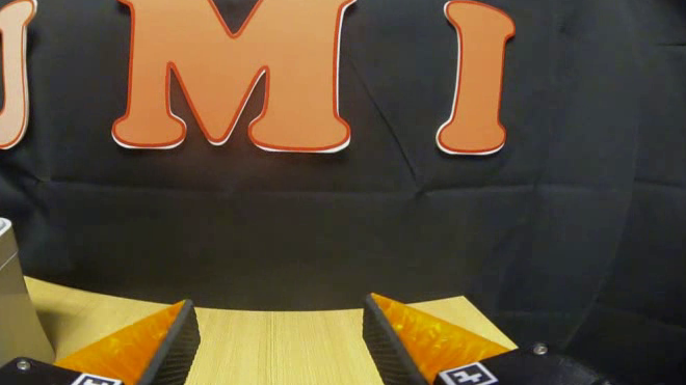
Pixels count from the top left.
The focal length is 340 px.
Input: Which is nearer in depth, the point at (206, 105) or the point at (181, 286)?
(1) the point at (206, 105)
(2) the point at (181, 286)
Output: 1
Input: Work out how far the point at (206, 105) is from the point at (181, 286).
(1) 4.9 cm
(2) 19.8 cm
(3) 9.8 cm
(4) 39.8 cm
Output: 4
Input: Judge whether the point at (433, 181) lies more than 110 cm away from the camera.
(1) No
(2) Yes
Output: 1
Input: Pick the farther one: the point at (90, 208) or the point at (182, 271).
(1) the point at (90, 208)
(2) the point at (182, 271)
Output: 2
